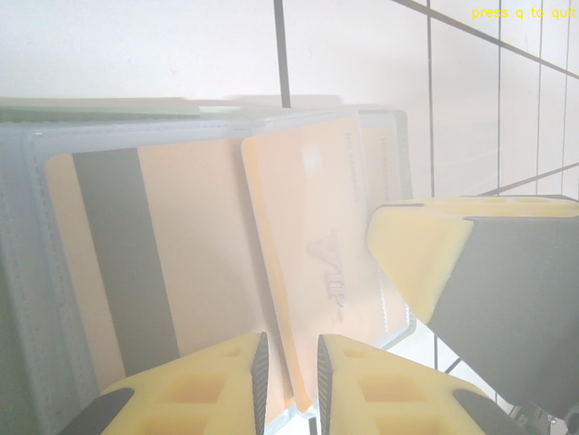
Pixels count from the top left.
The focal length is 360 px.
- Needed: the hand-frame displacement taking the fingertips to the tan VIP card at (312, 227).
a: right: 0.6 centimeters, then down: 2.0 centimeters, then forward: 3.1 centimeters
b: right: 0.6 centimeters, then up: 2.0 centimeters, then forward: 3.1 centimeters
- b: right: 0.6 centimeters, then up: 2.0 centimeters, then forward: 3.1 centimeters
